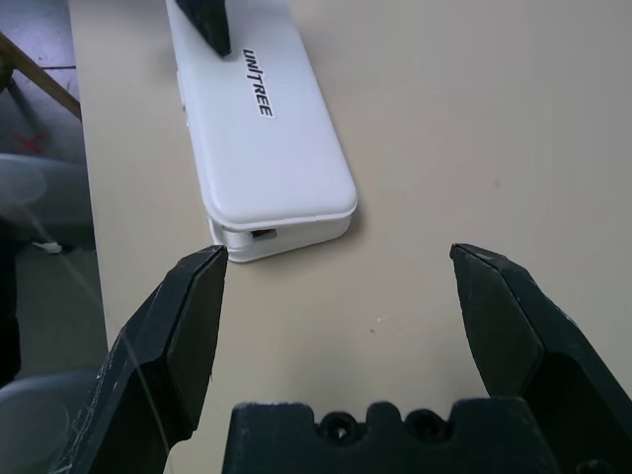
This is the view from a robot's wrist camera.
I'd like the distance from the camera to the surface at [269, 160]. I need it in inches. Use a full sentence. The surface at [269, 160] has a depth from the camera of 8.8 inches.
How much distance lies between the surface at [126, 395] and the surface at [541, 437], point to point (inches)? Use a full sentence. Measured in 3D, the distance from the surface at [126, 395] to the surface at [541, 437] is 2.7 inches.
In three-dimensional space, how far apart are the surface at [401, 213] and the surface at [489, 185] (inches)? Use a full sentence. The segment joining the surface at [401, 213] and the surface at [489, 185] has a length of 2.5 inches.
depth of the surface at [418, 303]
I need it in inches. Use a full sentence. The distance between the lens and the surface at [418, 303] is 8.7 inches.
